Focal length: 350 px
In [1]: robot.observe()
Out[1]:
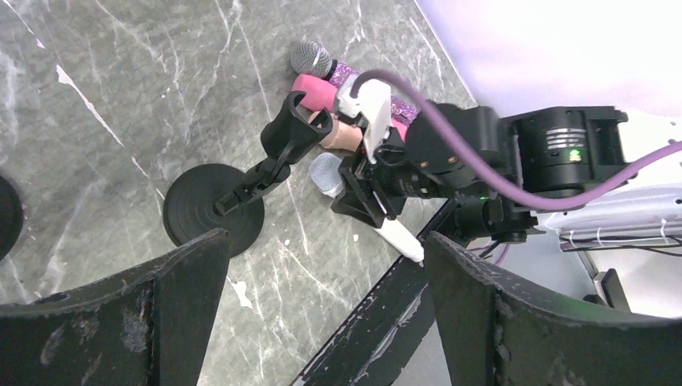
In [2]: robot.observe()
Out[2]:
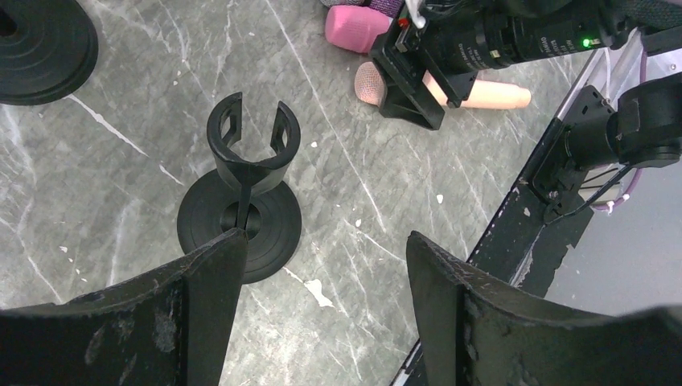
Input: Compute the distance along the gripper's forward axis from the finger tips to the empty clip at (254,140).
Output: 17.9cm
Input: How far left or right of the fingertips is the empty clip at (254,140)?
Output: left by 8.1cm
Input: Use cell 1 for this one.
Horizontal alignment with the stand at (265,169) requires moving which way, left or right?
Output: left
